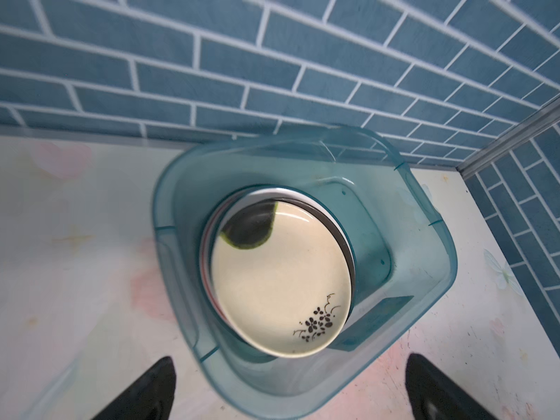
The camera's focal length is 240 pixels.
### What is the depth value of the top plate @ [279, 280] (cm)? Answer in a sentence.
From the viewpoint of this photo, the top plate @ [279, 280] is 25.7 centimetres away.

### What is the depth value of point [49, 20] (cm)? Answer in a sentence.
From the viewpoint of this photo, point [49, 20] is 21.5 centimetres away.

### What is the depth value of point [22, 99] (cm)? Answer in a sentence.
From the viewpoint of this photo, point [22, 99] is 26.2 centimetres away.

